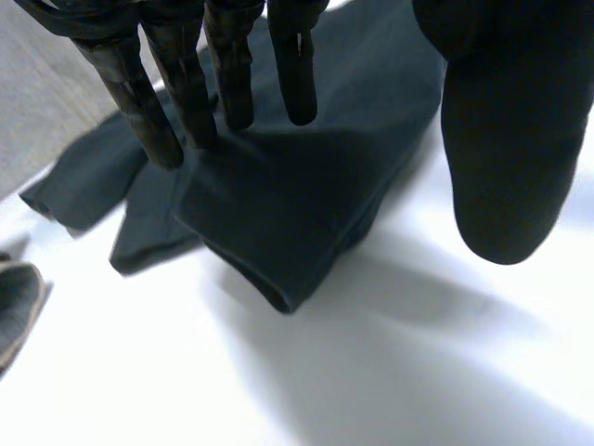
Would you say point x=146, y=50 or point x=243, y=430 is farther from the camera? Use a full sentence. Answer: Between point x=146, y=50 and point x=243, y=430, the one lying at greater depth is point x=146, y=50.
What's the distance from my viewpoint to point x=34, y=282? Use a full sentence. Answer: Point x=34, y=282 lies at roughly 28.2 cm from the camera.
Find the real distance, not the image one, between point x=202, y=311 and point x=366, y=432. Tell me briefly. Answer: Straight-line distance, point x=202, y=311 to point x=366, y=432: 11.2 cm.
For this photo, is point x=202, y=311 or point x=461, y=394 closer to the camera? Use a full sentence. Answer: Of point x=202, y=311 and point x=461, y=394, the lower depth value goes to point x=461, y=394.
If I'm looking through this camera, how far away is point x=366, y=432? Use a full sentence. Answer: The camera sees point x=366, y=432 at a depth of 13.4 cm.
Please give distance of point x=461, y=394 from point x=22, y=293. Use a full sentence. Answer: Point x=461, y=394 and point x=22, y=293 sit about 31.0 cm from each other.
